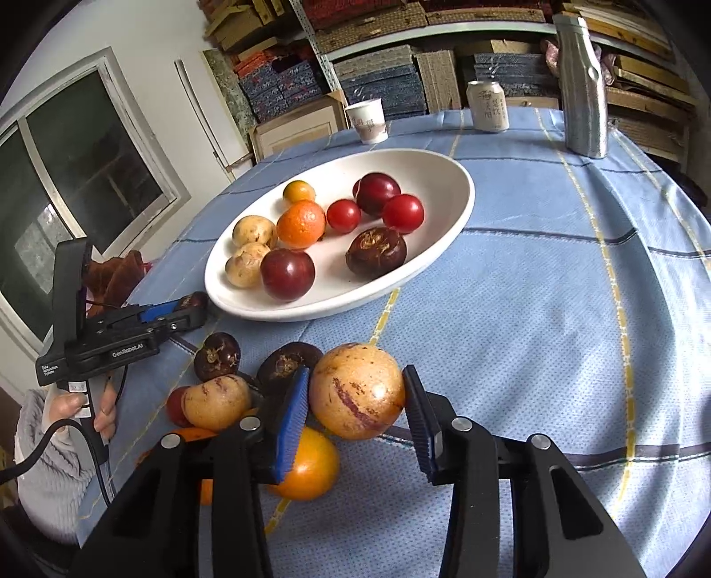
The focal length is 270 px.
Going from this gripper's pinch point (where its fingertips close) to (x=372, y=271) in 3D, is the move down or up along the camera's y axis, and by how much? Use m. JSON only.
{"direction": "up", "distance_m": 0.057}

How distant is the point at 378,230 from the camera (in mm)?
187

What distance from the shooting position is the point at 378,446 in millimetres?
121

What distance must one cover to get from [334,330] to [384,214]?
0.317 ft

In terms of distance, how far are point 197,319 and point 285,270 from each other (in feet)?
0.39

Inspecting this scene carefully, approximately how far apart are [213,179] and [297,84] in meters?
0.73

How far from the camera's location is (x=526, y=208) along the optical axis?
201mm

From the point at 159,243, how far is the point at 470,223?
1402mm

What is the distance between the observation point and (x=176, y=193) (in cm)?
117.3

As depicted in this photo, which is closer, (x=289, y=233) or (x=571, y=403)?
(x=571, y=403)

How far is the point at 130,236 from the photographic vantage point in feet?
3.26

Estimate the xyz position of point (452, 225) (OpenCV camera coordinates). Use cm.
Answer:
(6.2, -5.1, 16.7)

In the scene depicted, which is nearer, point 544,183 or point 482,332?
point 482,332

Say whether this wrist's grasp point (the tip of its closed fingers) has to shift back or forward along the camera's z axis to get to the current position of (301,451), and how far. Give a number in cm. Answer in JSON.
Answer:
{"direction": "back", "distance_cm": 3.0}

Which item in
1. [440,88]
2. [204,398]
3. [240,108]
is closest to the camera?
[204,398]

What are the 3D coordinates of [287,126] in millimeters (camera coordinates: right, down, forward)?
(-384, -959, 1234)

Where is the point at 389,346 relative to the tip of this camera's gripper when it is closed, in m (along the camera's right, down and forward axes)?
(0.018, -0.011, 0.031)

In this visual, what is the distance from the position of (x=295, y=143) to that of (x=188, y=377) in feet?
4.77

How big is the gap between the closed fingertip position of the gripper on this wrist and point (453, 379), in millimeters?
49

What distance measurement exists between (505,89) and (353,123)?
3.077 ft

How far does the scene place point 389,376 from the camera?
0.11 m

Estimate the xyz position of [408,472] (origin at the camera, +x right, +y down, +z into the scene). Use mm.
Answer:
(23, 78, 107)

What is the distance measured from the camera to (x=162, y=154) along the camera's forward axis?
989 mm

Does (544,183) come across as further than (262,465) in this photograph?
Yes

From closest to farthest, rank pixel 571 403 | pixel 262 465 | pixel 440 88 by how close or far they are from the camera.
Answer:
pixel 262 465, pixel 571 403, pixel 440 88

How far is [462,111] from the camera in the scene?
0.43 m

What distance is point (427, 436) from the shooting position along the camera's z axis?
0.233ft
